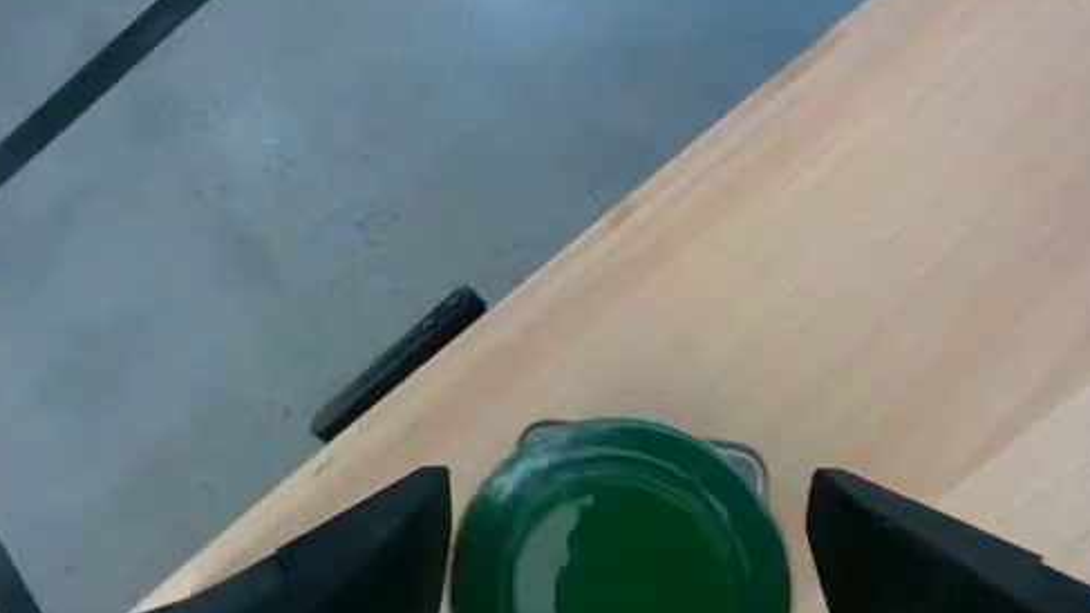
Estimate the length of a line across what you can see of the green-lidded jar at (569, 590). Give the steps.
Actual size ≈ 4.4 cm
Edge pixels: (450, 590), (788, 590)
Size in the image = 788 - 450 = 338 px
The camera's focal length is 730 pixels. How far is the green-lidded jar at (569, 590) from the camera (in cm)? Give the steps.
Distance = focal length * actual size / size in the image = 730 * 4.4 / 338 = 9.5 cm
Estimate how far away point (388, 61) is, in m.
1.224
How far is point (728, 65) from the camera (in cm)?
113.4
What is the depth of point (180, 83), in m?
1.285
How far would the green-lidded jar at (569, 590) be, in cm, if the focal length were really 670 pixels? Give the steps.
Distance = focal length * actual size / size in the image = 670 * 4.4 / 338 = 8.7 cm
